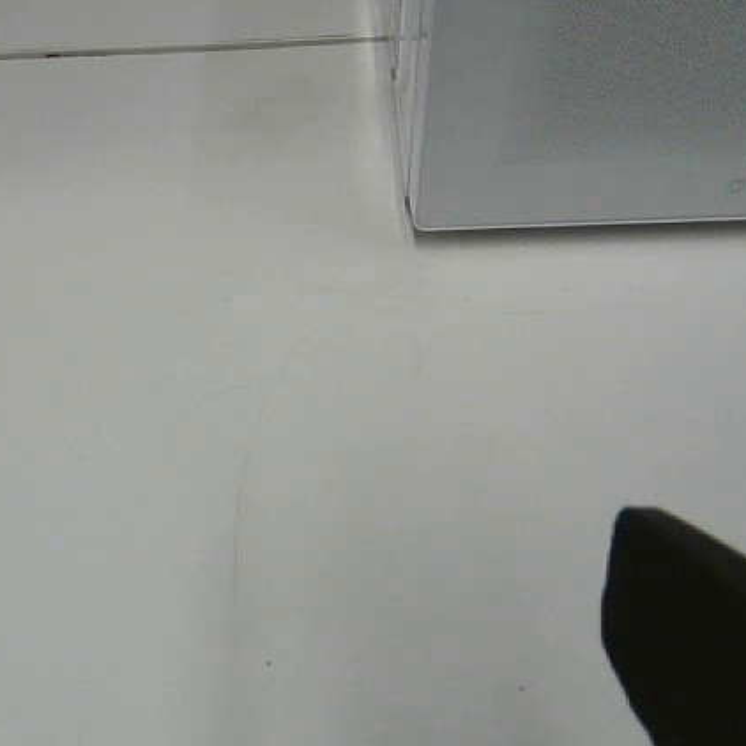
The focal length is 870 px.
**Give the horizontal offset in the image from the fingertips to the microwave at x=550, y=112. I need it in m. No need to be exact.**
right: 0.16 metres

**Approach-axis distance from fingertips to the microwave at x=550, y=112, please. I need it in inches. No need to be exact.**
15 inches

